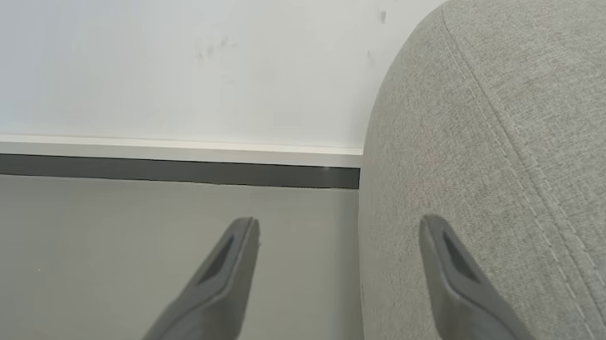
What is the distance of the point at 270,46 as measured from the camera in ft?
1.554

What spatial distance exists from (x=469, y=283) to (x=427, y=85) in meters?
0.176

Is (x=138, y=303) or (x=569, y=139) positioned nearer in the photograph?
(x=569, y=139)

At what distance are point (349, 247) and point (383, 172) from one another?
0.862 feet

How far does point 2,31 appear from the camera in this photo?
1.620 ft

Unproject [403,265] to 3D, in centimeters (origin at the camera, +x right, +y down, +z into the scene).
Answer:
(5.0, 4.7, 19.0)

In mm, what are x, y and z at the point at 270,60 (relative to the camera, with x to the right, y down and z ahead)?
(-36, -124, 483)

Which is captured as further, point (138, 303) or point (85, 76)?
point (85, 76)

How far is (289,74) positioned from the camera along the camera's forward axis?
0.491 metres

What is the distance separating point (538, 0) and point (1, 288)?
58.0cm

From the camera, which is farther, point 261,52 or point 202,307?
point 261,52

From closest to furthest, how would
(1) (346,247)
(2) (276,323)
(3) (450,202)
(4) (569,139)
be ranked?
(4) (569,139) < (3) (450,202) < (2) (276,323) < (1) (346,247)

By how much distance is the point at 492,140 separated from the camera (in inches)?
6.42

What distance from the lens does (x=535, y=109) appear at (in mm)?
159

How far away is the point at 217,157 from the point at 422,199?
40.4 cm

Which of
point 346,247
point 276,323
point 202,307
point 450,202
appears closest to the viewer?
point 202,307

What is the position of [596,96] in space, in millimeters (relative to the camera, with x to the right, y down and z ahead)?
(115, -30, 147)

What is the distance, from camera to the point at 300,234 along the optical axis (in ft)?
1.721

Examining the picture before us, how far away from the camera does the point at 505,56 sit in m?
0.194

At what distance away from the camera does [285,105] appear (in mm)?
514

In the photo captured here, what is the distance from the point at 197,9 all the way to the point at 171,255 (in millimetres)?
280

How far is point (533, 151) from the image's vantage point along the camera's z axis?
0.475 ft

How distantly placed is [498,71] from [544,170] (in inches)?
2.79
